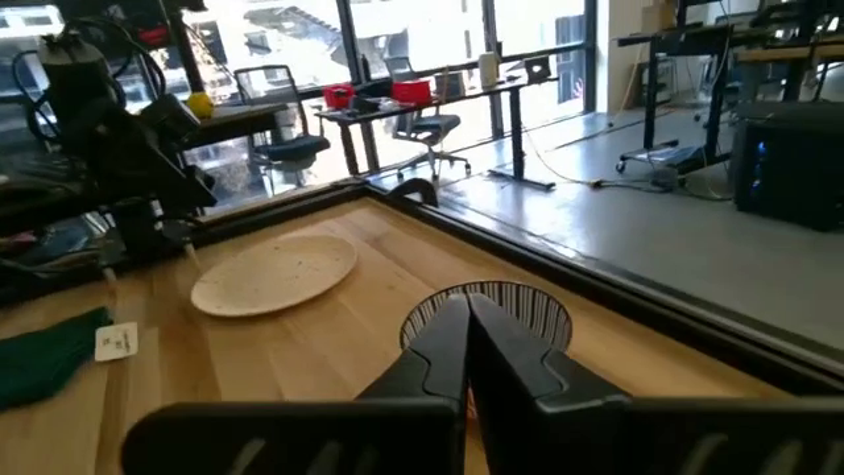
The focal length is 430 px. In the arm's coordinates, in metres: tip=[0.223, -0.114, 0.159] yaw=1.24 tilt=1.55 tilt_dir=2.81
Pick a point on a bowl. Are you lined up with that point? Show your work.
Bowl: at (529, 310)
Going straight down, the gripper lands: below the picture
Gap right in the picture ≈ 0.054 m
Gap up in the picture ≈ 0.208 m
Picture right, in the arm's axes = (cos(yaw), sin(yaw)) = (cos(1.24), sin(1.24)) = (0.325, 0.946)
Picture up, in the arm's axes = (-sin(yaw), cos(yaw)) = (-0.946, 0.325)
Move = gap right * picture right + gap up * picture up = 0.054 * (0.325, 0.946) + 0.208 * (-0.946, 0.325) = (-0.179, 0.119) m
Goal = tip + move = (0.223, -0.114) + (-0.179, 0.119) = (0.044, 0.005) m
Distance to move = sqrt((-0.179)^2 + 0.119^2) = 0.215 m
Lined up (within 0.02 m)? 0.215 >= 0.02, so no
